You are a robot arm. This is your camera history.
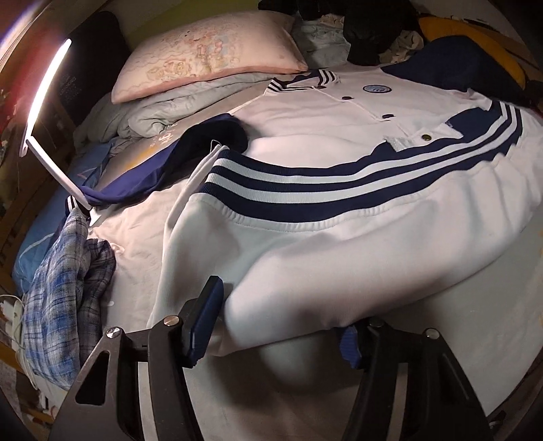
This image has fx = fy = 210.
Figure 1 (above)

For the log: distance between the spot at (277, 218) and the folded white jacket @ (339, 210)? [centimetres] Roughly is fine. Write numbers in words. four centimetres
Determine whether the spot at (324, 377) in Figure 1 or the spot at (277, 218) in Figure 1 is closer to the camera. the spot at (324, 377) in Figure 1
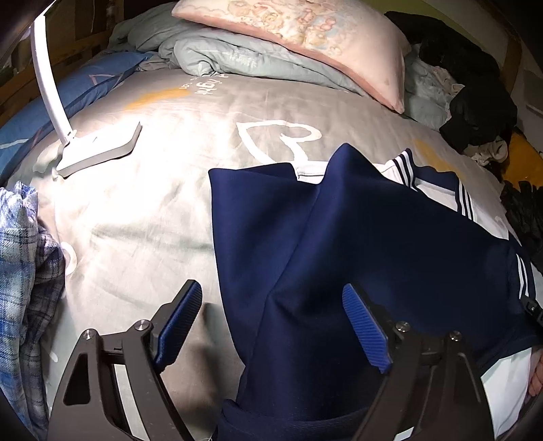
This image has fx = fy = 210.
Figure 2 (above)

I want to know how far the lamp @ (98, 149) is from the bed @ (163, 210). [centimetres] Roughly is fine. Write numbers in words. fifteen centimetres
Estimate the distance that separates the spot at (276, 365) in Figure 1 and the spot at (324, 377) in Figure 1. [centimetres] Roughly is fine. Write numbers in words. three centimetres
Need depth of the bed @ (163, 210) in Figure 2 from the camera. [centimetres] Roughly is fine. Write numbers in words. sixteen centimetres
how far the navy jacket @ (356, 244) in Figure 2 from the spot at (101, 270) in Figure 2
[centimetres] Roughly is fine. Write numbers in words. eighteen centimetres
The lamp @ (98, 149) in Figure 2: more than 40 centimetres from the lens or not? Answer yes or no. no
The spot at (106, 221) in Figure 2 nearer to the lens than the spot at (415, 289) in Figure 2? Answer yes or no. no
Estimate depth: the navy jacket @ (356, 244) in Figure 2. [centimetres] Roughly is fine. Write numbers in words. twelve centimetres
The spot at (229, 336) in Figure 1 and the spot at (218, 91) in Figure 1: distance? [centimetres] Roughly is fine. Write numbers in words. sixty-six centimetres
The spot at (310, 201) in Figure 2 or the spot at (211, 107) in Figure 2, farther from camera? the spot at (211, 107) in Figure 2
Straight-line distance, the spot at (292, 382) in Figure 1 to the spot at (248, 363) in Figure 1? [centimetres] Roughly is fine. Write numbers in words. three centimetres
